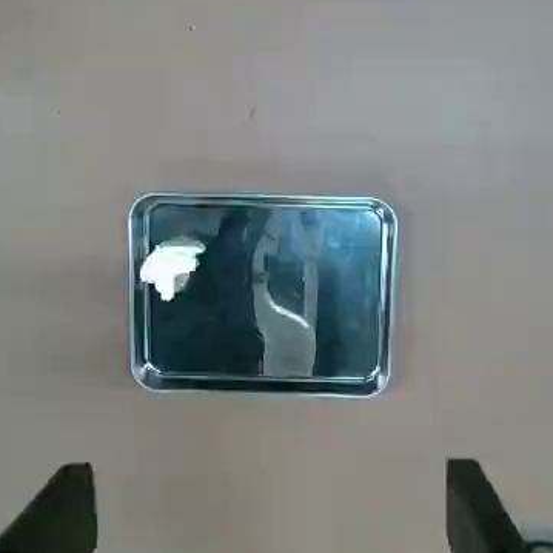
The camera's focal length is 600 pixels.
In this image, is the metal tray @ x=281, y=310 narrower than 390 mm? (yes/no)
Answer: Yes.
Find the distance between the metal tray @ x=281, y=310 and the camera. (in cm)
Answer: 61.2
